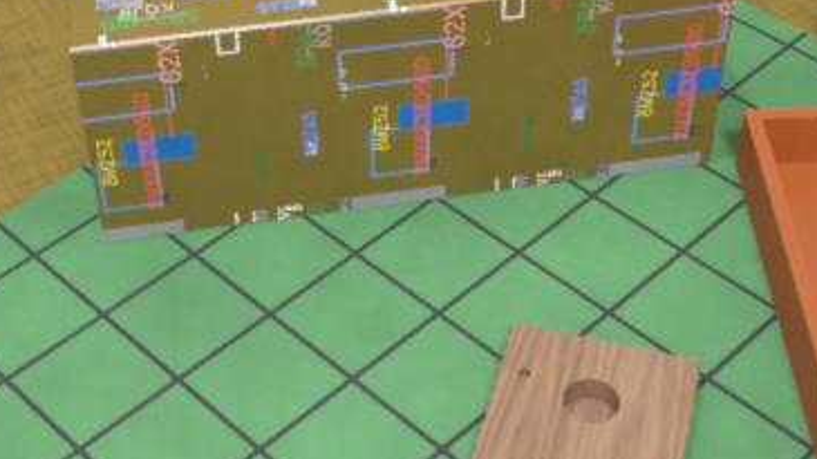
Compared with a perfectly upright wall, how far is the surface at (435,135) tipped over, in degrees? 0
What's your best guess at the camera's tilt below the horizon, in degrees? 45
